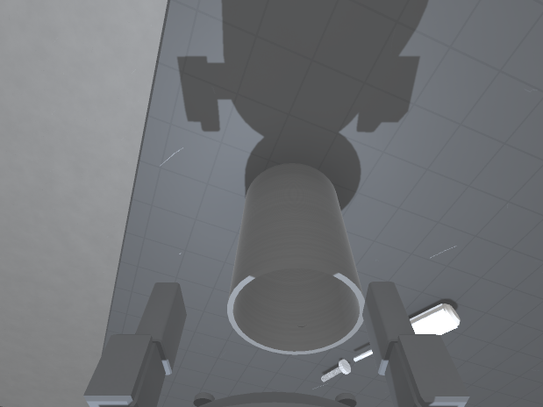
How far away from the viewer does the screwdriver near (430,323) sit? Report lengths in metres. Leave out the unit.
0.301
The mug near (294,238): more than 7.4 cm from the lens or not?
Yes
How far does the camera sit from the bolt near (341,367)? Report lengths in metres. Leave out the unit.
0.354
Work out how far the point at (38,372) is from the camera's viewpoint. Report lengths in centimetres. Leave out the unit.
163.3
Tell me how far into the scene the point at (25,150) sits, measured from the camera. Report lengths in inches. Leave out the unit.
38.2
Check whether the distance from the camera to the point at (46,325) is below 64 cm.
No
